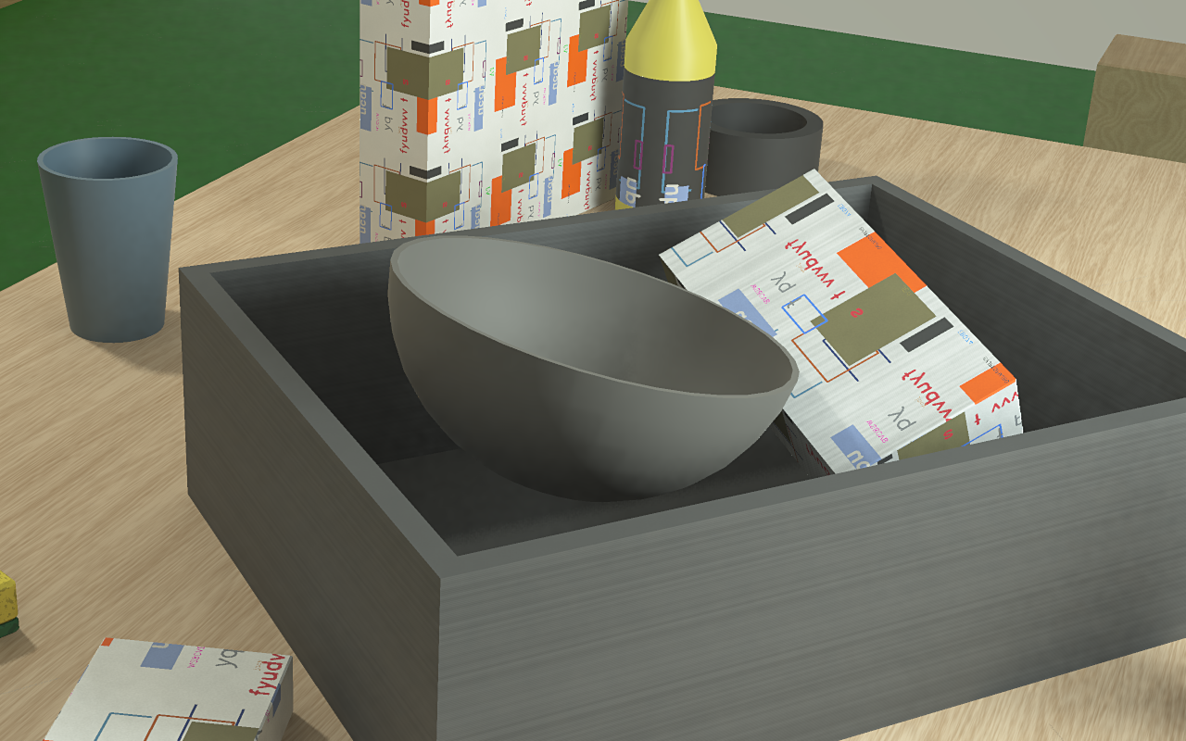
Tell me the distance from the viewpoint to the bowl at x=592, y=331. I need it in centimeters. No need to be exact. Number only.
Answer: 89
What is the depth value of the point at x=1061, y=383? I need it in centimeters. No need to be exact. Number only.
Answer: 92
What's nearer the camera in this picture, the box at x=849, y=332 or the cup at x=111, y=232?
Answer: box
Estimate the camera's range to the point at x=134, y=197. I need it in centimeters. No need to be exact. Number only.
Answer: 103
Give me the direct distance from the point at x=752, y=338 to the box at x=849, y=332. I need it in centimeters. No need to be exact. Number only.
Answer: 4
